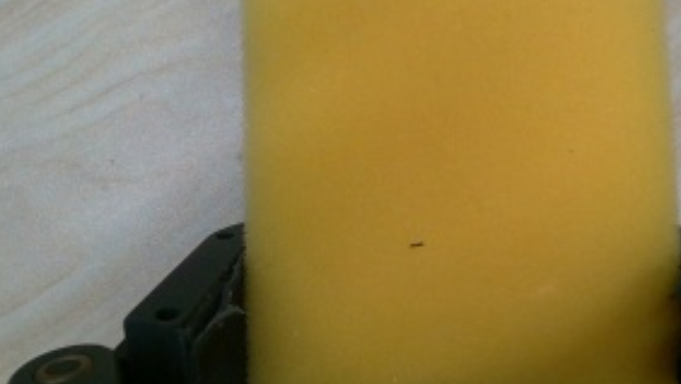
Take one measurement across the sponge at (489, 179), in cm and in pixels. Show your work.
Physical size ≈ 6.8 cm
Edges: (245, 179), (672, 179)
Apparent size = 672 - 245 = 427 px
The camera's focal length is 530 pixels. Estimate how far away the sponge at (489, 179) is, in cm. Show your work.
Depth = focal length · physical size / apparent size = 530 · 6.8 / 427 = 8.4 cm
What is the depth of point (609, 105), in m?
0.081
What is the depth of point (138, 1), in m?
0.119
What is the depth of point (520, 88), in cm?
8.0
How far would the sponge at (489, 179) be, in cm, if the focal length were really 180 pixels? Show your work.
Depth = focal length · physical size / apparent size = 180 · 6.8 / 427 = 2.9 cm
